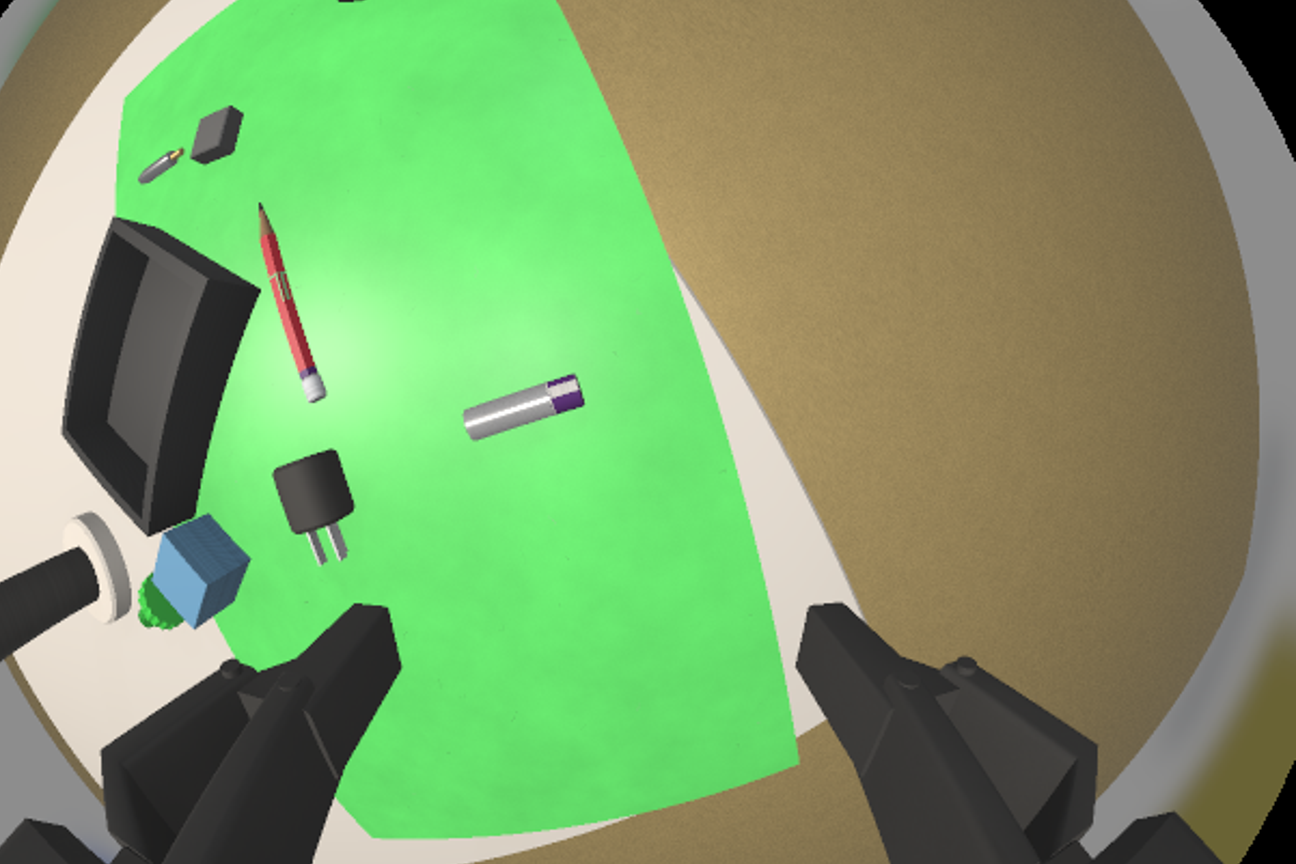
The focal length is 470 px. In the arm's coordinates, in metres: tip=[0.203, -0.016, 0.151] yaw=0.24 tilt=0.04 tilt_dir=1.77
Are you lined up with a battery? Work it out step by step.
Battery: at (522, 408)
Where the gripper would land: (597, 512)
Error right in the picture ≈ -0.029 m
Error up in the picture ≈ 0.048 m
Picture right, in the arm's axes = (cos(yaw), sin(yaw)) = (cos(0.24), sin(0.24)) = (0.971, 0.238)
Picture up, in the arm's axes = (-sin(yaw), cos(yaw)) = (-0.238, 0.971)
Move = error right × picture right + error up × picture up = -0.029 × (0.971, 0.238) + 0.048 × (-0.238, 0.971) = (-0.040, 0.040) m
New position = tip + move = (0.203, -0.016) + (-0.040, 0.040) = (0.163, 0.024) m
Length of the move = √((-0.040)² + 0.040²) = 0.057 m
Lined up (within 0.02 m)? 0.057 ≥ 0.02, so no
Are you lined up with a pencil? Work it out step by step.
Pencil: at (290, 311)
Where the gripper would land: (597, 512)
Error right in the picture ≈ -0.147 m
Error up in the picture ≈ 0.099 m
Picture right, in the arm's axes = (cos(yaw), sin(yaw)) = (cos(0.24), sin(0.24)) = (0.971, 0.238)
Picture up, in the arm's axes = (-sin(yaw), cos(yaw)) = (-0.238, 0.971)
Move = error right × picture right + error up × picture up = -0.147 × (0.971, 0.238) + 0.099 × (-0.238, 0.971) = (-0.166, 0.061) m
New position = tip + move = (0.203, -0.016) + (-0.166, 0.061) = (0.037, 0.045) m
Length of the move = √((-0.166)² + 0.061²) = 0.177 m
Lined up (within 0.02 m)? 0.177 ≥ 0.02, so no
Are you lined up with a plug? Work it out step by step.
Plug: at (315, 498)
Where the gripper would land: (597, 512)
Error right in the picture ≈ -0.121 m
Error up in the picture ≈ 0.013 m
Picture right, in the arm's axes = (cos(yaw), sin(yaw)) = (cos(0.24), sin(0.24)) = (0.971, 0.238)
Picture up, in the arm's axes = (-sin(yaw), cos(yaw)) = (-0.238, 0.971)
Move = error right × picture right + error up × picture up = -0.121 × (0.971, 0.238) + 0.013 × (-0.238, 0.971) = (-0.121, -0.016) m
New position = tip + move = (0.203, -0.016) + (-0.121, -0.016) = (0.082, -0.032) m
Length of the move = √((-0.121)² + (-0.016)²) = 0.122 m
Lined up (within 0.02 m)? 0.122 ≥ 0.02, so no
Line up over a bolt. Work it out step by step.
Bolt: at (156, 608)
Where the gripper would land: (597, 512)
Error right in the picture ≈ -0.278 m
Error up in the picture ≈ -0.063 m
Picture right, in the arm's axes = (cos(yaw), sin(yaw)) = (cos(0.24), sin(0.24)) = (0.971, 0.238)
Picture up, in the arm's axes = (-sin(yaw), cos(yaw)) = (-0.238, 0.971)
Move = error right × picture right + error up × picture up = -0.278 × (0.971, 0.238) + (-0.063) × (-0.238, 0.971) = (-0.255, -0.127) m
New position = tip + move = (0.203, -0.016) + (-0.255, -0.127) = (-0.052, -0.143) m
Length of the move = √((-0.255)² + (-0.127)²) = 0.285 m
Lined up before moving (within 0.02 m)? 0.285 ≥ 0.02, so no
